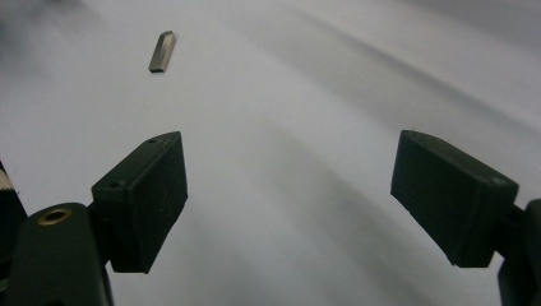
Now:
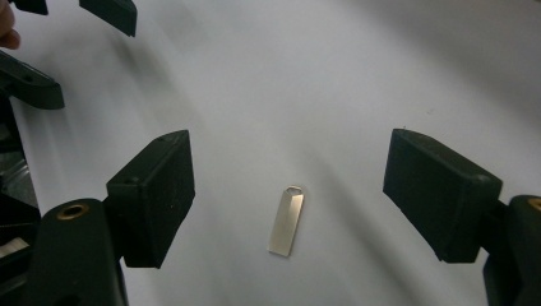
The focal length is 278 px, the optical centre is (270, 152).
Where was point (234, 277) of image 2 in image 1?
[127, 95]
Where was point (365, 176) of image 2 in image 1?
[215, 17]
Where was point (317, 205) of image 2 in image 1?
[184, 41]
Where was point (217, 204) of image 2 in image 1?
[117, 60]
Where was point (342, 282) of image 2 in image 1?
[198, 74]
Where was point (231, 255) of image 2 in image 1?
[126, 84]
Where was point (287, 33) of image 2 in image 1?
out of view
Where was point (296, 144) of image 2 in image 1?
[172, 13]
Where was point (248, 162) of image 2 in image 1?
[138, 32]
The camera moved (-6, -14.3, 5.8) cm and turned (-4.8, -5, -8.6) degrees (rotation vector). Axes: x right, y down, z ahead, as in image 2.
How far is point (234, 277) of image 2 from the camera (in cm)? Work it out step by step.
Same point in image 1: (127, 95)
Lens distortion: small
Without the rotation = (127, 95) rotated by (4.8, 5, 8.6) degrees = (165, 54)
Parallax in y = 54 - 277 = -223 px
Pixels from centre = 54 - 152 = -98 px
Depth = (focal length · move down - pixels from centre · move ahead) / parallax = (278 · (-14.3) - (-98) · 5.8) / (-223) = (-3975.4 - (-568.4)) / (-223) = -3407 / (-223) = 15.3 cm
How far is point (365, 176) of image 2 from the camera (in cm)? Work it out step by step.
Same point in image 1: (215, 17)
Lens distortion: small
Without the rotation = (215, 17) rotated by (4.8, 5, 8.6) degrees = (261, -17)
Parallax in y = -17 - 176 = -193 px
Pixels from centre = -17 - 152 = -169 px
Depth = (focal length · move down - pixels from centre · move ahead) / parallax = (278 · (-14.3) - (-169) · 5.8) / (-193) = (-3975.4 - (-980.2)) / (-193) = -2995.2 / (-193) = 15.5 cm
